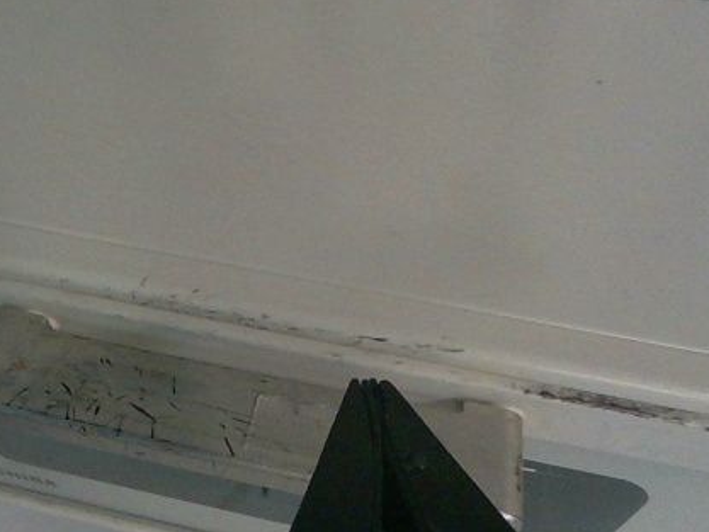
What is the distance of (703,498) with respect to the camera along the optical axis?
18.8cm

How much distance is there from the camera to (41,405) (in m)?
0.151

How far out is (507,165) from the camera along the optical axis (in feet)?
0.652

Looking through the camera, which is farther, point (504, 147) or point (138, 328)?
point (504, 147)

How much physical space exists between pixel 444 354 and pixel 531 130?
9.1 cm

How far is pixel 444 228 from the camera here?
17.8cm

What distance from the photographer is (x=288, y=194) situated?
17.9cm

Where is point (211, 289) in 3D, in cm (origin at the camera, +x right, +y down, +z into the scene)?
(-3.3, 0.6, 15.5)

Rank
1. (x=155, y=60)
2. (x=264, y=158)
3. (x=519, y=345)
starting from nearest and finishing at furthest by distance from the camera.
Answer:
(x=519, y=345) → (x=264, y=158) → (x=155, y=60)

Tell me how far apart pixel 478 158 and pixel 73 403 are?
127 millimetres

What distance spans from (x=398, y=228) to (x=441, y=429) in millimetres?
51

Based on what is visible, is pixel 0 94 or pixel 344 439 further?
pixel 0 94

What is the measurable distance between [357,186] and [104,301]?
2.87 inches

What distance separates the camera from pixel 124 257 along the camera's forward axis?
0.519 ft

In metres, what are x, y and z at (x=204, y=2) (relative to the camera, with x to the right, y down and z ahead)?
(-0.055, -0.097, 0.242)

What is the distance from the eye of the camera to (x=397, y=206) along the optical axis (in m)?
0.181

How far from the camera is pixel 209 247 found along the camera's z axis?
0.163 meters

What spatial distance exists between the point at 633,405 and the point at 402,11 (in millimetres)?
164

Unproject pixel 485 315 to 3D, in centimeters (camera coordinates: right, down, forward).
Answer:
(3.0, 1.1, 16.0)

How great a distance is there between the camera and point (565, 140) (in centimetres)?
21.0

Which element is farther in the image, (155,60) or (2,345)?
(155,60)

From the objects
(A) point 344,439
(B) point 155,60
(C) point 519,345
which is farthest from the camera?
(B) point 155,60

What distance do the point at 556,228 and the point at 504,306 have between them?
0.034m
